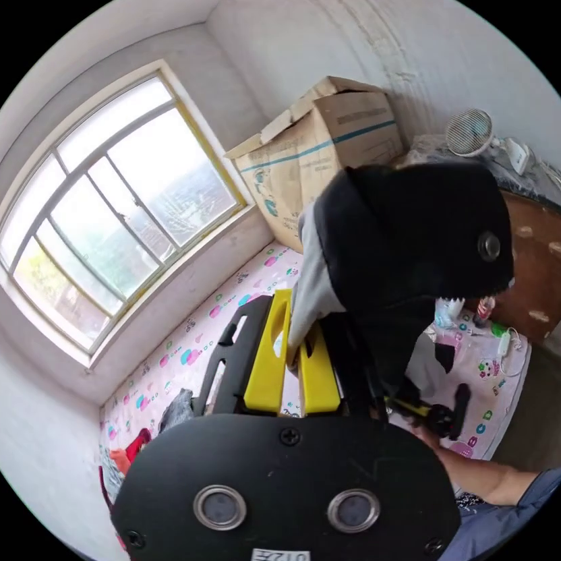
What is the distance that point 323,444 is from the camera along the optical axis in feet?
0.13

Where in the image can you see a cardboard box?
(322,146)

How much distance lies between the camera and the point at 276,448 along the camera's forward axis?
0.04 m

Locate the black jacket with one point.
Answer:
(417,247)

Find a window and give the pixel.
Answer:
(113, 200)

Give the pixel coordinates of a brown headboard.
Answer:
[545, 268]

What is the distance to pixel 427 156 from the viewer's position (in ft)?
1.79

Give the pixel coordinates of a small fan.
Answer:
(468, 131)

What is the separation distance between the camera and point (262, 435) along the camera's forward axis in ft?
0.14
